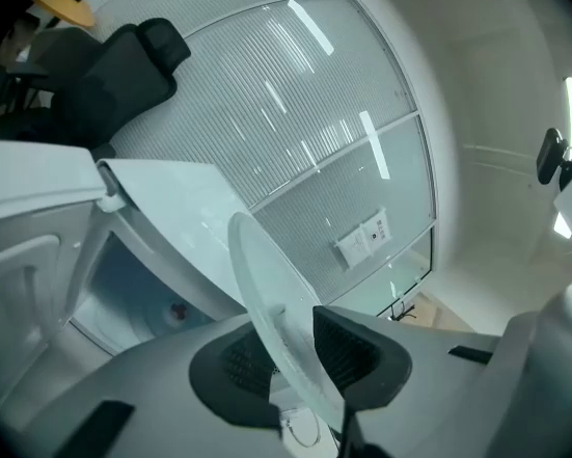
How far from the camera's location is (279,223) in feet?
3.044

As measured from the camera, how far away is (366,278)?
127.6 cm

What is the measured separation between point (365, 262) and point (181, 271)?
4.424ft

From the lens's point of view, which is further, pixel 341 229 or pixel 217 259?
pixel 341 229

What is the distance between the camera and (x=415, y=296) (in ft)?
5.400

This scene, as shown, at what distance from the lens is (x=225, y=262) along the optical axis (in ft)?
0.443

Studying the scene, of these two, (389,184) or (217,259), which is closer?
(217,259)

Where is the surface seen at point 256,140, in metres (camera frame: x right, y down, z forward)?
(-0.151, -0.449, 0.735)

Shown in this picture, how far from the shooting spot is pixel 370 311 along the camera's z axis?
156.5 centimetres

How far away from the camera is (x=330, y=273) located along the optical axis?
116.0 cm

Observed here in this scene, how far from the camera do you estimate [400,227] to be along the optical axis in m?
1.141

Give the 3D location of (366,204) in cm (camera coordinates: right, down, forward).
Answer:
(55.6, -17.5, 99.2)

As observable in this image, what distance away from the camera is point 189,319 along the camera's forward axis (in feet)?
0.841

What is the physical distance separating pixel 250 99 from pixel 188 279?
88.6 centimetres

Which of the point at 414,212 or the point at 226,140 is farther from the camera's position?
the point at 414,212

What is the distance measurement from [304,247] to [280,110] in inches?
32.23

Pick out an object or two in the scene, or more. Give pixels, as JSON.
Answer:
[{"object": "plate", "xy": [274, 299]}]

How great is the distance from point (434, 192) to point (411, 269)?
91.6 cm
